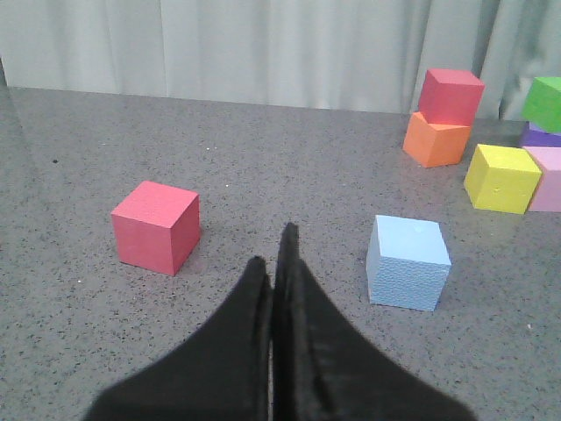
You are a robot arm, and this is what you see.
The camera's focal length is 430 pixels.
Width-wise, the pink cube at column 156, row 228 comes in at 9.2 centimetres.
Measured from the camera, the pink cube at column 156, row 228 is 38.6 centimetres away.
